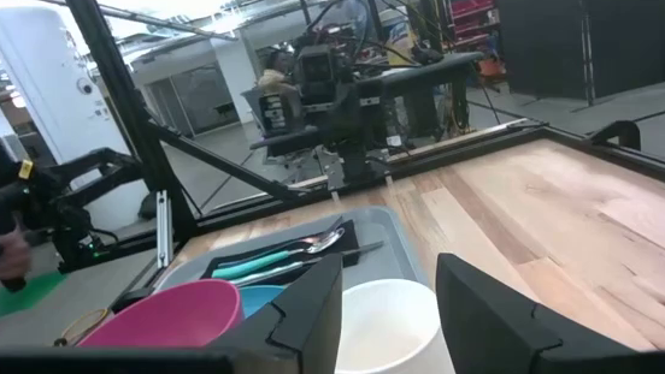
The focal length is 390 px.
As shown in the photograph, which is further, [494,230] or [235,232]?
[235,232]

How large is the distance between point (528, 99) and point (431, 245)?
181.44 inches

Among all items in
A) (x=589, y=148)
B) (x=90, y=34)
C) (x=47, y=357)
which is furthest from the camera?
(x=90, y=34)

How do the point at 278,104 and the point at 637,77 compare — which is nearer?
the point at 278,104

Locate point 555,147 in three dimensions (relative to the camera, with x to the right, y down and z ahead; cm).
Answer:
(39.8, -7.1, 67.6)

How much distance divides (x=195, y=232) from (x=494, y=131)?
0.661m

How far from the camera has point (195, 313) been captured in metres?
0.380

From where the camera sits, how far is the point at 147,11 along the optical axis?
4355 mm

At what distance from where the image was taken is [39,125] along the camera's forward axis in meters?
3.450

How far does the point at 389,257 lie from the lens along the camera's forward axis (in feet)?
1.613

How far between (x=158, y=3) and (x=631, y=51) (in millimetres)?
4779

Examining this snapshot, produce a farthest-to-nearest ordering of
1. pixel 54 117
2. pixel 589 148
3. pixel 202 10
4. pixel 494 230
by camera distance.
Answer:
1. pixel 202 10
2. pixel 54 117
3. pixel 589 148
4. pixel 494 230

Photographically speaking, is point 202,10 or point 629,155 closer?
point 629,155

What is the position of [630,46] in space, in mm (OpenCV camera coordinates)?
(2750, -1300, 3481)

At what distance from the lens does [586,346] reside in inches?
2.20

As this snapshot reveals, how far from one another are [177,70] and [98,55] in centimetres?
419.4

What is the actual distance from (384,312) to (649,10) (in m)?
4.554

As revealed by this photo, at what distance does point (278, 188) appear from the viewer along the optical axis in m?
0.793

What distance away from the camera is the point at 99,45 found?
0.691 metres

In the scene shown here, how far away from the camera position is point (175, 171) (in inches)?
32.50

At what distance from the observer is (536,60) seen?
13.580ft

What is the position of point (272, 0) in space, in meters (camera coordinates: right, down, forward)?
(-0.667, -2.108, 4.502)

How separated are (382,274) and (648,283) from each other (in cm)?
25.7
